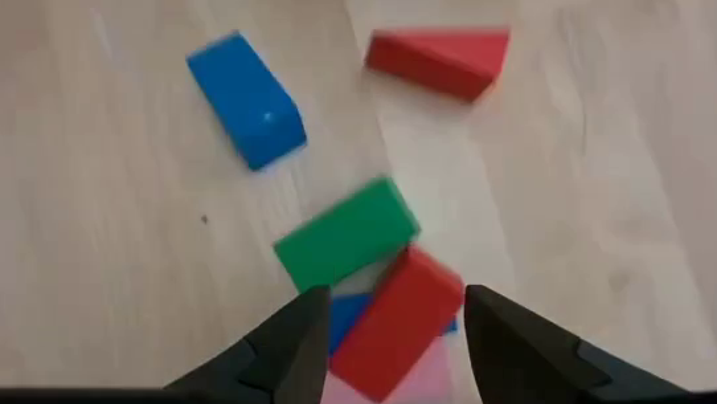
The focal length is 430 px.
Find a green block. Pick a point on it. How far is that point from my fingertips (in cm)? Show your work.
Where the fingertips would meet: pixel (398, 300), depth ≈ 10.9 cm
Green block: pixel (347, 235), depth ≈ 18.8 cm
Ahead = object depth − fingertip depth = 18.8 − 10.9 = 7.9 cm
Right of the fingertips ≈ -1.5 cm
Down from the fingertips ≈ -1.5 cm
Total distance = √(ahead² + right² + down²) = √(7.9² + (-1.5)² + (-1.5)²) = 8.2 cm
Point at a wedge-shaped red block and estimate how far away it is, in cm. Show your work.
Position in the image: (441, 60)
Opposite edges: (367, 65), (503, 65)
Size in the image = 503 − 367 = 136 px
True size ≈ 6.5 cm
Distance from the camera = focal length × true size ÷ size in the image = 430 × 6.5 ÷ 136 = 20.6 cm
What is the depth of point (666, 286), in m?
0.217
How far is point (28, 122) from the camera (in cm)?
19.3
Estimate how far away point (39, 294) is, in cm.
18.3
